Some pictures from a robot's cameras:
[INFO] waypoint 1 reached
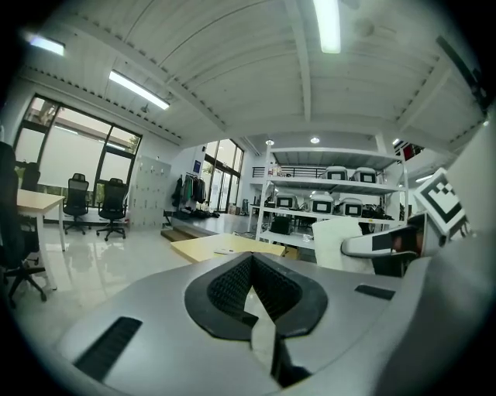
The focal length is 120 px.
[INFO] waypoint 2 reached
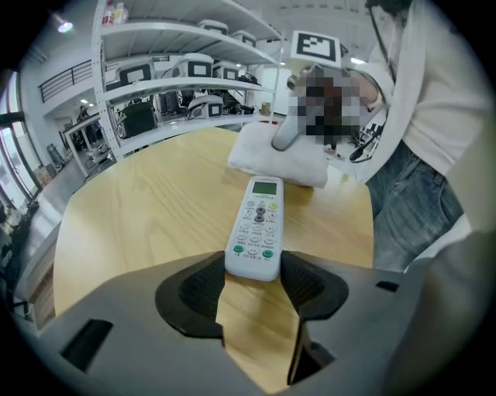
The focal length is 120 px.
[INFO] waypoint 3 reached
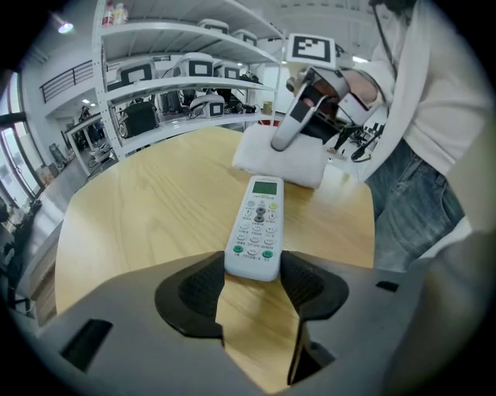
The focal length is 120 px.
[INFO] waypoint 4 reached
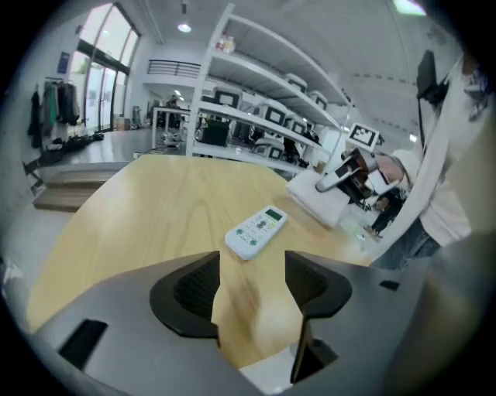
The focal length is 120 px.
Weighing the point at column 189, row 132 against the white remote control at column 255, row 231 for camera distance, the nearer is the white remote control at column 255, row 231.
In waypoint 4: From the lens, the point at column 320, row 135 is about 1.8 meters away.
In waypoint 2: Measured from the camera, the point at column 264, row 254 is 0.1 meters away.
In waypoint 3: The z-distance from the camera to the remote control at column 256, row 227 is 0.1 meters.
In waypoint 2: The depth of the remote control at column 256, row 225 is 0.1 meters.
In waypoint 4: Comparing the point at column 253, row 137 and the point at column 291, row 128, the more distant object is the point at column 253, row 137.
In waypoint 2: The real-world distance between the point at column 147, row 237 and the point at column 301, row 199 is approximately 0.2 meters.
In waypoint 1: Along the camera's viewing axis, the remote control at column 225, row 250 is 0.6 meters out.
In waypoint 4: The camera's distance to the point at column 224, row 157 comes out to 1.0 meters.
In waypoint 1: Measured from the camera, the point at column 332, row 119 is 1.6 meters away.
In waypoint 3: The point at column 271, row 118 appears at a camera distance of 1.6 meters.
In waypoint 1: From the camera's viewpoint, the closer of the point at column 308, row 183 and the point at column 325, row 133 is the point at column 308, row 183.
